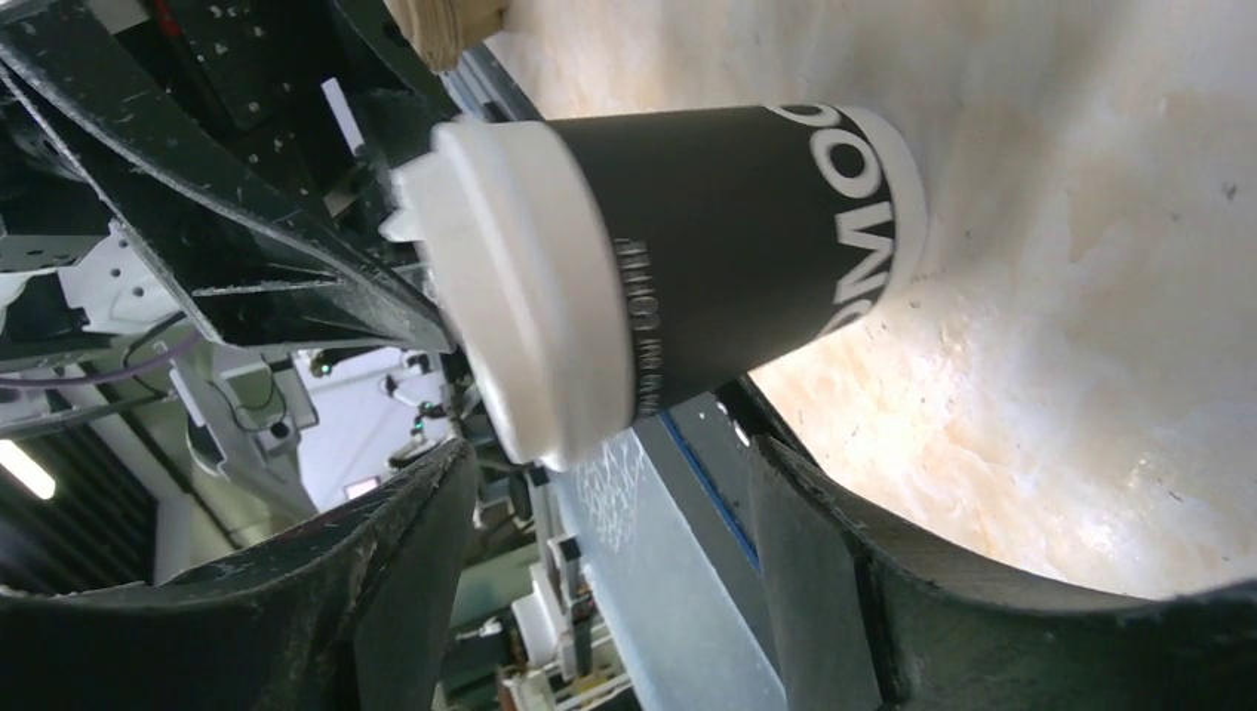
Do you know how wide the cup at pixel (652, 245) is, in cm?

approximately 6.6 centimetres

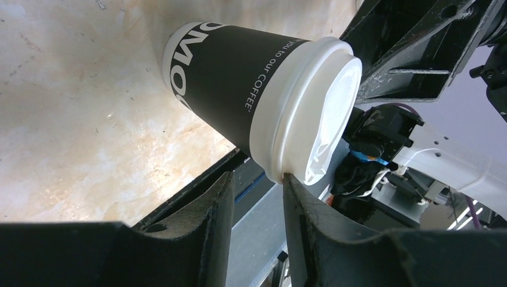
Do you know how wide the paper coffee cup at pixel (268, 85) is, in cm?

approximately 7.2 centimetres

